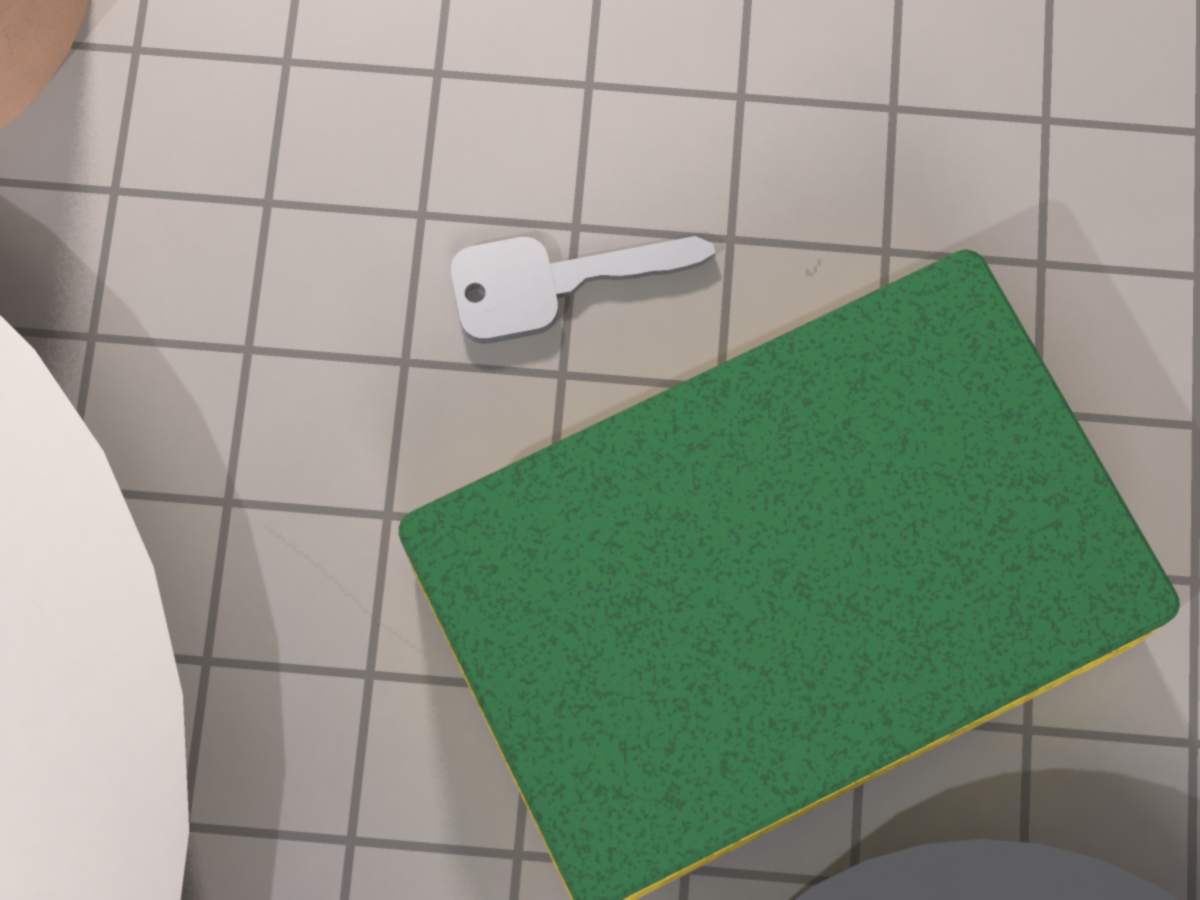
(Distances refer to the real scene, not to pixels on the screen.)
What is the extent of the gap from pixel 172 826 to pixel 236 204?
12.1 centimetres

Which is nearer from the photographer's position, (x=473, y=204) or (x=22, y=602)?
(x=22, y=602)

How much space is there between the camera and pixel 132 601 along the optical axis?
36.3cm

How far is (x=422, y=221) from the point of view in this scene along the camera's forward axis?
403mm

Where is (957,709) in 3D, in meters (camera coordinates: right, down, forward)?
(0.059, 0.043, 0.349)

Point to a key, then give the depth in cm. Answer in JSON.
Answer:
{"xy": [540, 283], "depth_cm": 39.6}

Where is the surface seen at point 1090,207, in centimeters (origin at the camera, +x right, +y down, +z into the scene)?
(9.4, -4.6, 40.4)

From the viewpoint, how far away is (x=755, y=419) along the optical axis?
14.25 inches

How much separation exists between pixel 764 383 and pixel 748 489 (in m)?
0.019

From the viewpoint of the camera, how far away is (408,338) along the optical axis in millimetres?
396

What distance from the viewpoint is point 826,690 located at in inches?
13.77

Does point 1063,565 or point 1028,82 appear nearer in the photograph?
point 1063,565

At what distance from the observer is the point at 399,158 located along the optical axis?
406 mm

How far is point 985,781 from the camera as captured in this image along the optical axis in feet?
1.230

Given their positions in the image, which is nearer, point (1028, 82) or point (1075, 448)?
point (1075, 448)

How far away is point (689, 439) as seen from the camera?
361mm

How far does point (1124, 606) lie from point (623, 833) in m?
0.092

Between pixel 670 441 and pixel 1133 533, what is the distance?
8.0 cm
